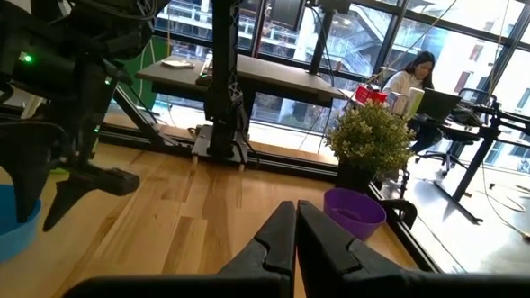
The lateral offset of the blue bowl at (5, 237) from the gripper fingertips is 29.3 centimeters left.
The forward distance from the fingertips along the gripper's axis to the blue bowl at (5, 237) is 16.3 centimeters.
